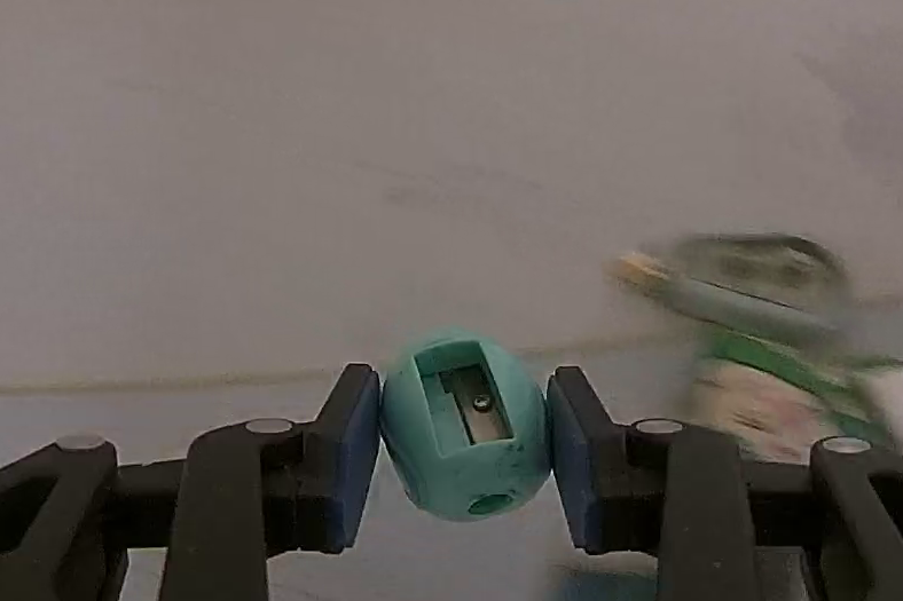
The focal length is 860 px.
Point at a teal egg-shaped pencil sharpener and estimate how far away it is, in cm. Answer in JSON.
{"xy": [463, 441], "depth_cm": 13.7}
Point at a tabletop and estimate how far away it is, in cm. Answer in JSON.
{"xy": [243, 107], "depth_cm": 40.2}
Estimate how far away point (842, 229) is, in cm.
36.8
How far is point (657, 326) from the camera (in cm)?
32.8
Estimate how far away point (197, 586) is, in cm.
6.6
